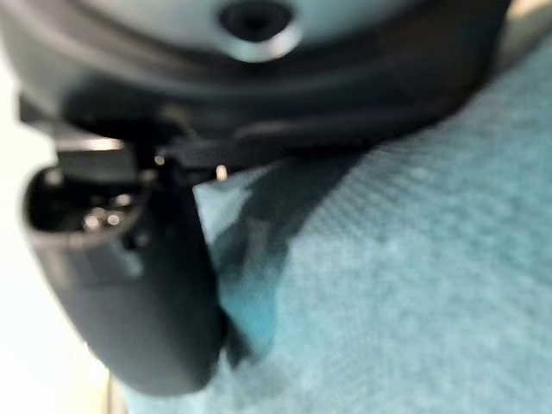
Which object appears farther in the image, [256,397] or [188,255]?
[256,397]

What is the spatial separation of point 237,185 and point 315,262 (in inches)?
1.78

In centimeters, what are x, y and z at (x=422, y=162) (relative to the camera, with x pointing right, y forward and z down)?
(4.2, 7.5, -1.5)

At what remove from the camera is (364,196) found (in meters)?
0.076

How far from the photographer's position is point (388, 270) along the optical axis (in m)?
0.072

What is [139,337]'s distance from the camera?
7.0 centimetres

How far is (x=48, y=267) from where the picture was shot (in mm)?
55

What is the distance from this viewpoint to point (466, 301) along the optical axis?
61mm

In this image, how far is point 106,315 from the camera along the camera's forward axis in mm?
63

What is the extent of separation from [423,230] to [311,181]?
3.5cm

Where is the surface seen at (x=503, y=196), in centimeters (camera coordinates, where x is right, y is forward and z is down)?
(5.3, 6.1, -0.5)

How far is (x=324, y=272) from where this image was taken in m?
0.079

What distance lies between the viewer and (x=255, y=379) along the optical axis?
9.6 cm

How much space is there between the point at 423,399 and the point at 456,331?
0.065 feet

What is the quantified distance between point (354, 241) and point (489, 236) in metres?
0.031

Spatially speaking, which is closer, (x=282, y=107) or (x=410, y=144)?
(x=282, y=107)

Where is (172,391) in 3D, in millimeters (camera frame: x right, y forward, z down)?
(-36, 91, 61)

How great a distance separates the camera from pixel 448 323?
0.208 feet

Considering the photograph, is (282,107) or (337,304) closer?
(282,107)

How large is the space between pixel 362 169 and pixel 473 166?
0.027m
